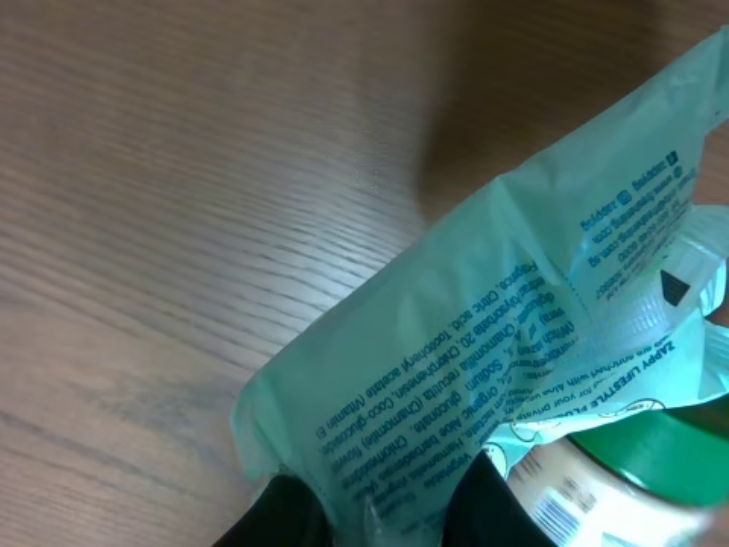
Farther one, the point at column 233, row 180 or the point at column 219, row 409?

Of the point at column 233, row 180 and the point at column 219, row 409, the one sitting further away is the point at column 219, row 409.

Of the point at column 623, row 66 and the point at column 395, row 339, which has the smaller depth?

Looking at the point at column 623, row 66 and the point at column 395, row 339, what sits nearer the lens is the point at column 395, row 339.

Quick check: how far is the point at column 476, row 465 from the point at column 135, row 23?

The direct distance between the point at column 476, row 465 and the point at column 135, row 23 works out to 7.5 inches.

